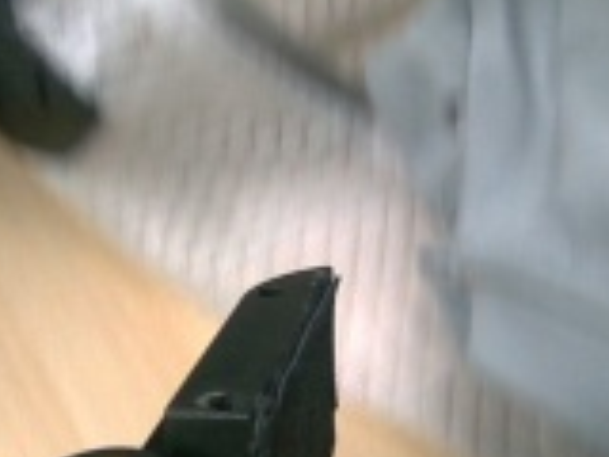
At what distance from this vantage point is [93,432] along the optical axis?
18.7cm

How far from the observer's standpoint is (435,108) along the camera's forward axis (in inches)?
8.04

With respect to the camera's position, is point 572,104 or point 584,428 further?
point 572,104

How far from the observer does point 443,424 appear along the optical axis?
0.552 feet

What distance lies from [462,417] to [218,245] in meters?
0.073

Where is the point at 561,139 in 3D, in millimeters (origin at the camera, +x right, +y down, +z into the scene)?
(61, -21, 190)

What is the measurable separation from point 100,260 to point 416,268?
0.255ft

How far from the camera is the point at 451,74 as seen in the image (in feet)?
0.674

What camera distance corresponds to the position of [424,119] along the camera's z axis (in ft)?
0.670

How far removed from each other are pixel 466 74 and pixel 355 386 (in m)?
0.082

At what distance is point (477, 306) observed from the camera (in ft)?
0.584

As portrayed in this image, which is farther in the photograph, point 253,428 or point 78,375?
point 78,375

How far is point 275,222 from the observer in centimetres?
20.4

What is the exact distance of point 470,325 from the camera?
177 millimetres

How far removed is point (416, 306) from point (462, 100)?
54mm

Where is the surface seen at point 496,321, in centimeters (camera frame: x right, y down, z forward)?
(4.2, 2.0, 17.5)

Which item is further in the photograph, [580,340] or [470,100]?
[470,100]

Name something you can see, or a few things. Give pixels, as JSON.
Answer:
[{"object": "mesh bag", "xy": [264, 158]}]
